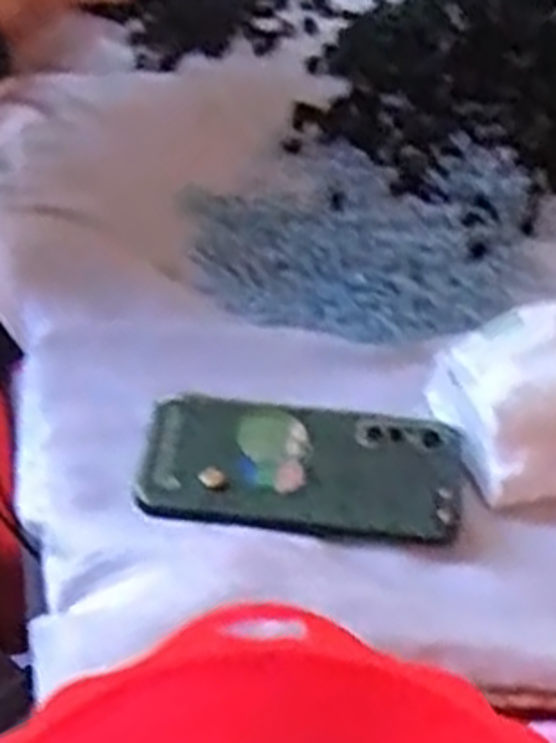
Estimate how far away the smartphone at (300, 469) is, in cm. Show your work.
Edges: (143, 450), (463, 490)
True span across the line of sight: about 16.4 cm
Span in pixels = sqrt((463 - 143)^2 + (490 - 450)^2) = 322 px
Focal length: about 1180 px
Distance from the camera = focal length * true span / span in pixels = 1180 * 16.4 / 322 = 60.1 cm
